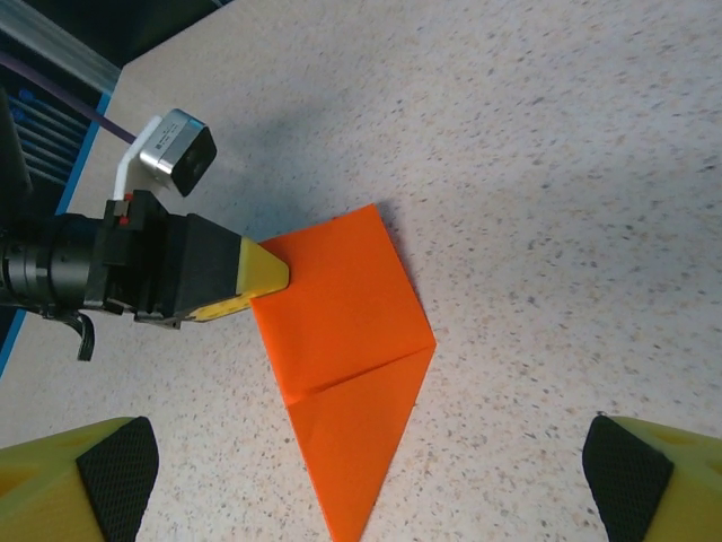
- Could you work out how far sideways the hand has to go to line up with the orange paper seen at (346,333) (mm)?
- Left 12 mm
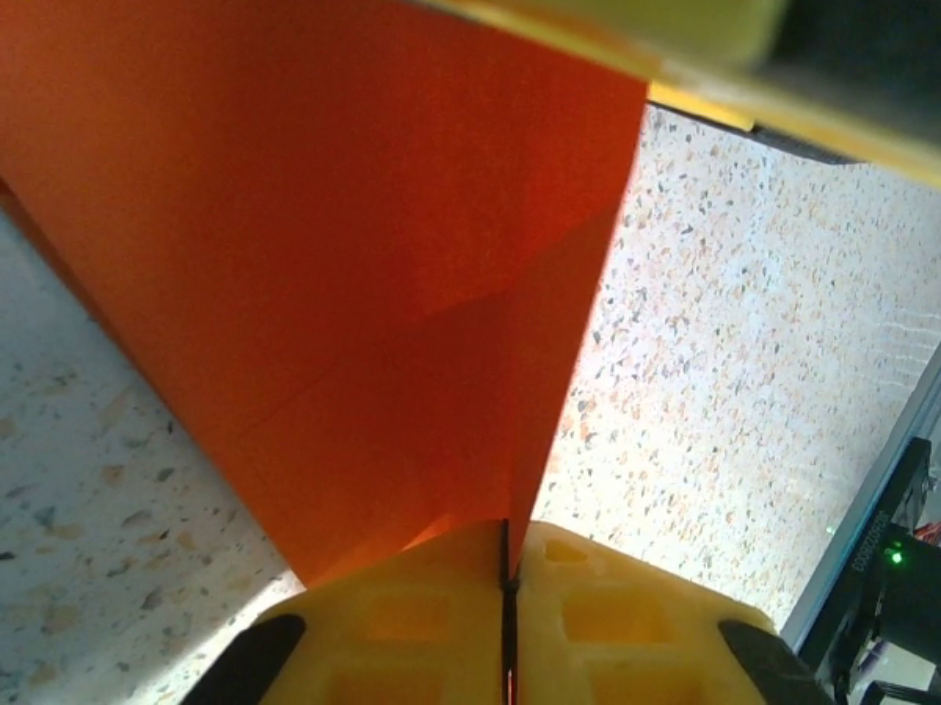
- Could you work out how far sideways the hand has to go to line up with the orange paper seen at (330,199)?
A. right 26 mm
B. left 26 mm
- B
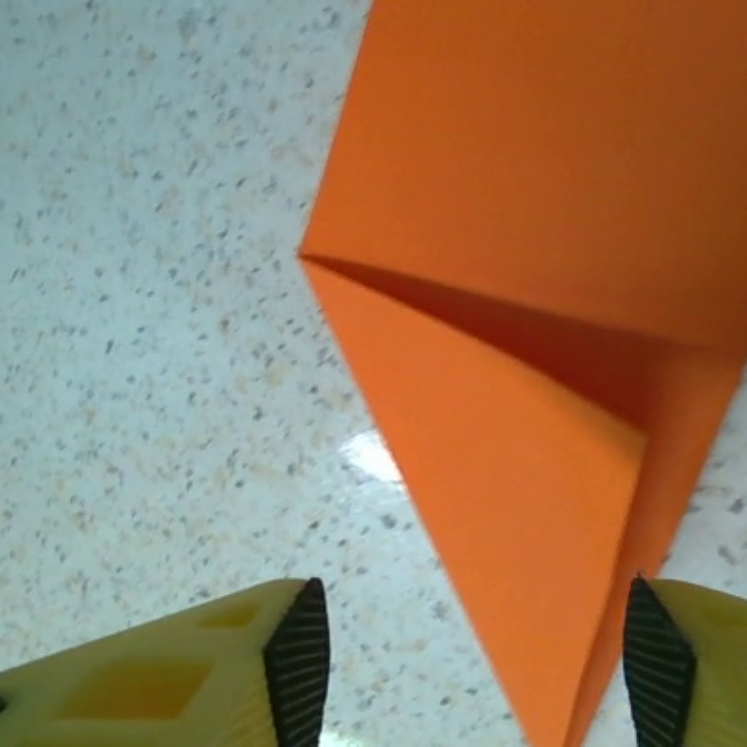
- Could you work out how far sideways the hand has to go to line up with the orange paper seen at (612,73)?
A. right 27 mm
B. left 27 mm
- A
